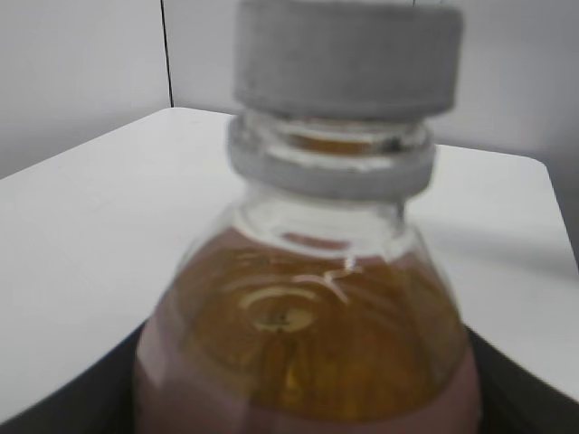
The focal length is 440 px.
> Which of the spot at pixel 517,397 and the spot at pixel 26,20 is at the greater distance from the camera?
The spot at pixel 26,20.
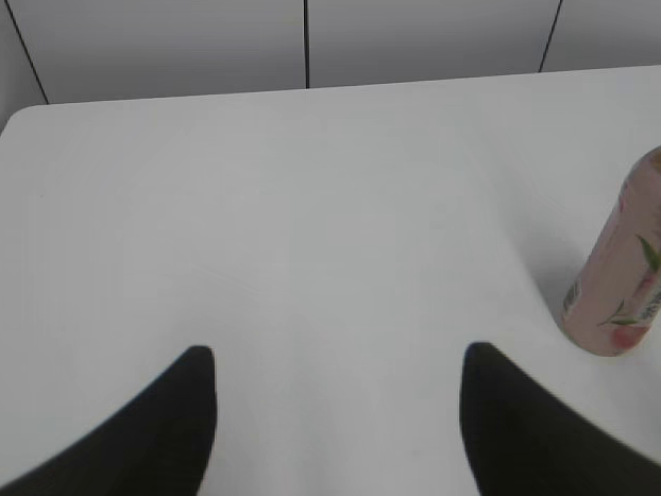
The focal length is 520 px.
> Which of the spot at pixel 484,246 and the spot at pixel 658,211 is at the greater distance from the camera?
The spot at pixel 484,246.
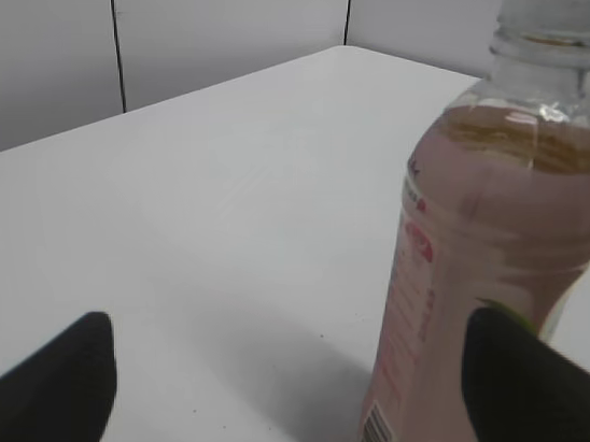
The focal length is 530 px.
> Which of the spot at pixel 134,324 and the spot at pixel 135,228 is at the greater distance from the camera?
The spot at pixel 135,228.
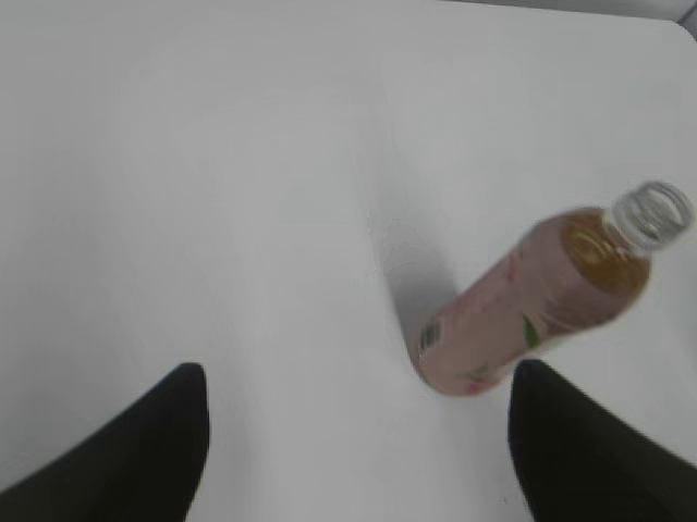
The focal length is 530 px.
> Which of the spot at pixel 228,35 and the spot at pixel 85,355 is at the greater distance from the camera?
The spot at pixel 228,35.
